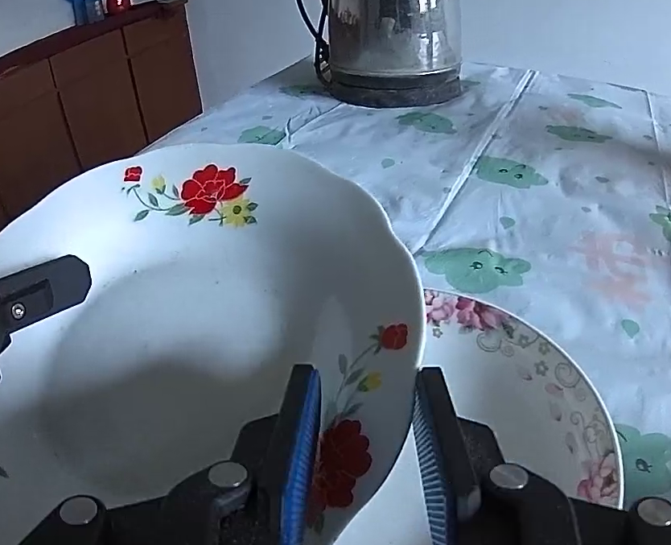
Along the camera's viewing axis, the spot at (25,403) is 143 millimeters out.
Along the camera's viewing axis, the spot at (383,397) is 117 millimeters out.
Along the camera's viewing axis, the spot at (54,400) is 148 millimeters out.
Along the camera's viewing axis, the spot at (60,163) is 1761 millimeters out.
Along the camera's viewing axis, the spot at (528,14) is 1433 millimeters out.
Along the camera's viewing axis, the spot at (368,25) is 485 millimeters out.
